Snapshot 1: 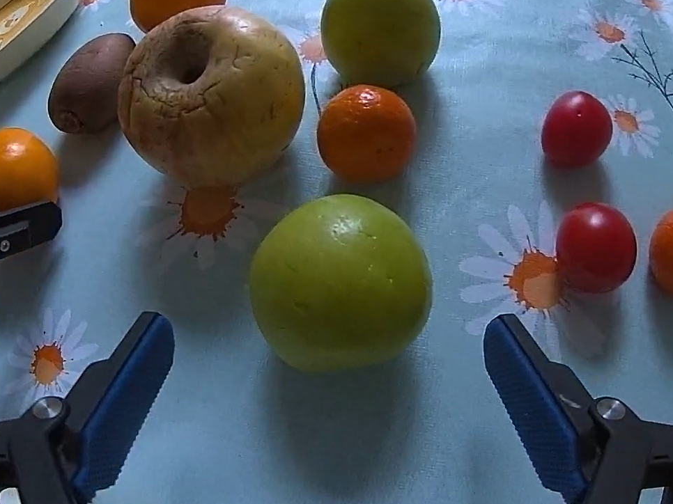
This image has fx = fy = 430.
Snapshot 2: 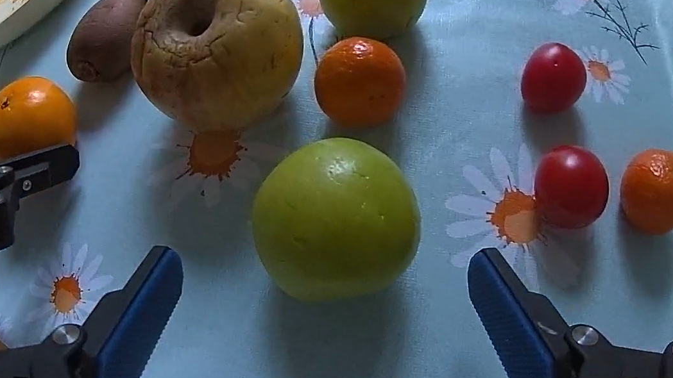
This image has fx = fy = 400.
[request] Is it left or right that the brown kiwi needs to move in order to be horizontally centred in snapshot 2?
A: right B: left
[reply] A
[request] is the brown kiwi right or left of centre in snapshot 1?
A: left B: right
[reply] A
